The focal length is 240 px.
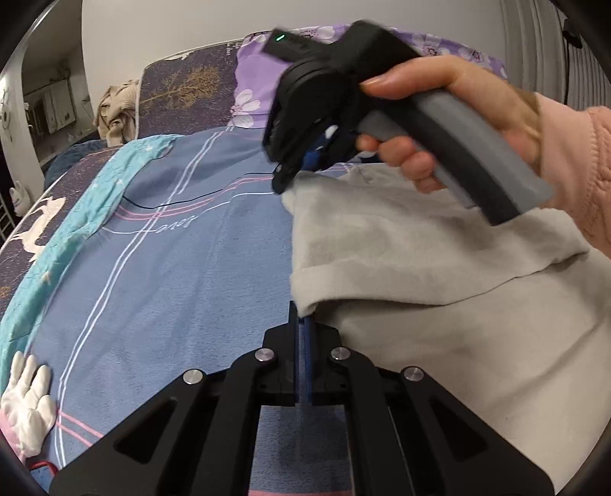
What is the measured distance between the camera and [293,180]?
21.5cm

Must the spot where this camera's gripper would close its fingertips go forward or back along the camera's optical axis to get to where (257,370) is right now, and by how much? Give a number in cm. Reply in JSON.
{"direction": "back", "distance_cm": 6.1}

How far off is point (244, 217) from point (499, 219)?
22.1 centimetres

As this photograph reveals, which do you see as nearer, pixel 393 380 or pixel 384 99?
pixel 393 380

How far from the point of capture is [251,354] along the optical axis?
78mm

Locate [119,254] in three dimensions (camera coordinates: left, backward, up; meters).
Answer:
(0.247, -0.247, -0.008)

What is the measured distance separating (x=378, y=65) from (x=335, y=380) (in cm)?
14.2

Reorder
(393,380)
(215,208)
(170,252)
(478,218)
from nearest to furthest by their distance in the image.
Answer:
(393,380) < (478,218) < (170,252) < (215,208)

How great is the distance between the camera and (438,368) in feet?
0.311

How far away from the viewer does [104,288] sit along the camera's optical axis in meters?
0.199

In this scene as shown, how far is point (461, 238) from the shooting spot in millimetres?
158

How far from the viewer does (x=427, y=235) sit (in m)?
0.160

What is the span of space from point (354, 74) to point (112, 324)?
0.900 feet

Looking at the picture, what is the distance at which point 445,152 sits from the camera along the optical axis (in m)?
0.097

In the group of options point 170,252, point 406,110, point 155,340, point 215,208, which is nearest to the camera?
point 406,110

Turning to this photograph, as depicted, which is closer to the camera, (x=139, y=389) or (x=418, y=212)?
(x=139, y=389)

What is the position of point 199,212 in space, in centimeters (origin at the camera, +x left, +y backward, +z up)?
(14.2, -29.9, 4.9)

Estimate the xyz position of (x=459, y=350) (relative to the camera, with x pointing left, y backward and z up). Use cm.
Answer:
(-8.6, -10.0, -5.6)

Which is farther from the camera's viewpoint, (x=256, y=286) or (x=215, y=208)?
(x=215, y=208)

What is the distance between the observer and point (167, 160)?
0.417 m

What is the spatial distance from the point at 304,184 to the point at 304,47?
11.9 centimetres

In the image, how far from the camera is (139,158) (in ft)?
1.376

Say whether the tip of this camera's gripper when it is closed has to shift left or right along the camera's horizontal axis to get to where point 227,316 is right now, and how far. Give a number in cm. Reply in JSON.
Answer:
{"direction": "left", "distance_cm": 5.1}

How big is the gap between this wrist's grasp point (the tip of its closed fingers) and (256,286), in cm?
4.9

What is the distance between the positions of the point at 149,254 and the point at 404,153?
0.931 ft

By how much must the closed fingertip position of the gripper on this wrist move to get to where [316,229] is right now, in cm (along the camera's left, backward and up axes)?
(-0.9, -3.2, 4.7)

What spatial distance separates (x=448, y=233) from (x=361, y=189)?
0.295ft
